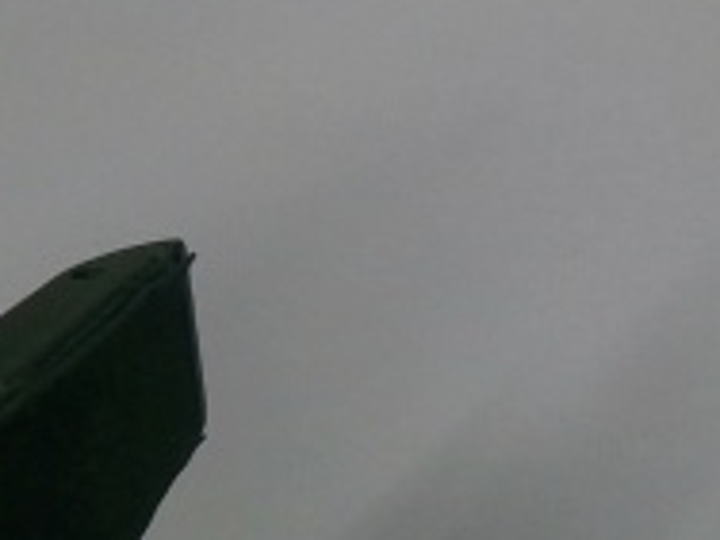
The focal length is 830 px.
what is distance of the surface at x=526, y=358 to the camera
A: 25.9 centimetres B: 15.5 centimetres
B
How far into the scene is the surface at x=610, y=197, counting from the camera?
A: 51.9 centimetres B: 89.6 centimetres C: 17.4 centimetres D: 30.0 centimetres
C
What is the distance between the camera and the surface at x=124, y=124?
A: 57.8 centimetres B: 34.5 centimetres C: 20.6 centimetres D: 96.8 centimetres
C
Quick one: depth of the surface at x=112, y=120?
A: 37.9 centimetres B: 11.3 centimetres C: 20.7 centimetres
C
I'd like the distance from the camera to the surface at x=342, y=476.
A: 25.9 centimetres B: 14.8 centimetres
B
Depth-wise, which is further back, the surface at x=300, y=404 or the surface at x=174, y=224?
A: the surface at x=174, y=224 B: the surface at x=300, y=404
A
